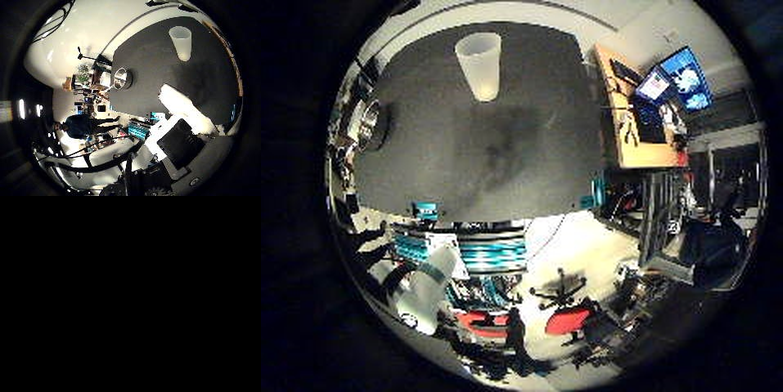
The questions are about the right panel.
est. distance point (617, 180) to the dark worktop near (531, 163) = 79.5 centimetres
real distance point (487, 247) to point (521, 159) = 31.8 centimetres
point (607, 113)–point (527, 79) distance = 85.1 centimetres
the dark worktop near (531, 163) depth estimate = 32.9 centimetres
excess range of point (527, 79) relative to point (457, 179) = 8.6 centimetres
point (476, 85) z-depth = 22.8 centimetres
